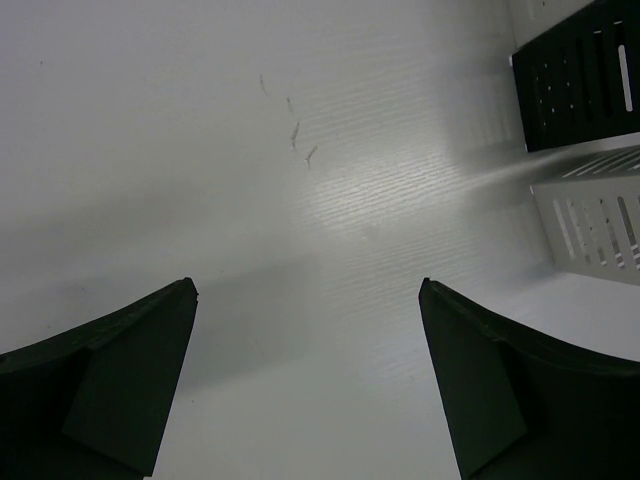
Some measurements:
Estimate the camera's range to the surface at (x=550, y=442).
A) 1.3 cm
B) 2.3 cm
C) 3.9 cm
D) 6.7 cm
D

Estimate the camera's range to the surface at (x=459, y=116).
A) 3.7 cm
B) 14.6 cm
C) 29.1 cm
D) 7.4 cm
C

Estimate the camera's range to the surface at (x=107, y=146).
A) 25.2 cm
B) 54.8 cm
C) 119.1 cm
A

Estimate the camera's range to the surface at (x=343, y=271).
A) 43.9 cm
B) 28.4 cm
B

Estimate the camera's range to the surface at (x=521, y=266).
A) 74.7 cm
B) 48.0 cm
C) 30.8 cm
C

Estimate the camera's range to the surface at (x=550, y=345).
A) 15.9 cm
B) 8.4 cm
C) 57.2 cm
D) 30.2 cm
B

